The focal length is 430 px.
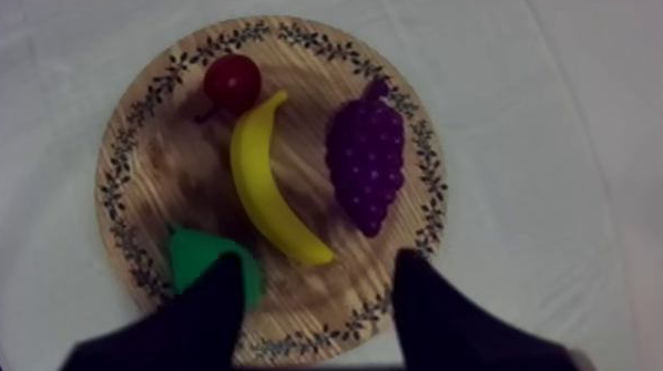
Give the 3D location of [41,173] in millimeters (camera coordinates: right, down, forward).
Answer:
(-245, -10, 305)

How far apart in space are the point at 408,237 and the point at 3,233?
1.186ft

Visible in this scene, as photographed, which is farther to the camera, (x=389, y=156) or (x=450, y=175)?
(x=450, y=175)

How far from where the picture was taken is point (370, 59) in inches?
15.11

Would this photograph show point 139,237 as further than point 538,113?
No

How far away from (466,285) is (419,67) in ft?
0.717

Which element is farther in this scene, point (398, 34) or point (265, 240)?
point (398, 34)

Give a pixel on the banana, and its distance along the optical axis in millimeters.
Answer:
(263,186), 321 millimeters

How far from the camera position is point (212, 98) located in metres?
0.332

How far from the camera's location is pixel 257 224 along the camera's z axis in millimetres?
326

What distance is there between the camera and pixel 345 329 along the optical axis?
1.169 feet

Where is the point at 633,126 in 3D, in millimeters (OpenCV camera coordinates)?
(351, -69, 408)

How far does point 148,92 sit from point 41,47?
0.120m

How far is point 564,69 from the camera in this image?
45.8cm

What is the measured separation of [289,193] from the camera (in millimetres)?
363

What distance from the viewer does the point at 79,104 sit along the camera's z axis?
1.043 feet

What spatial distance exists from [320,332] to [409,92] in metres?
0.230

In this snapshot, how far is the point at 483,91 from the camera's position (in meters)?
0.422
